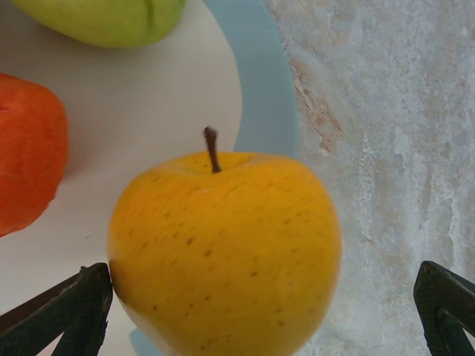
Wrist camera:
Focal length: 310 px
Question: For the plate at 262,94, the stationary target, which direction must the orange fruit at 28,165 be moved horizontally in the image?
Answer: right

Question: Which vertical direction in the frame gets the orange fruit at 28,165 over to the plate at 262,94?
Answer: up

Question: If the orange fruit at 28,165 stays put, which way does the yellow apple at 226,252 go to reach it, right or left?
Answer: left

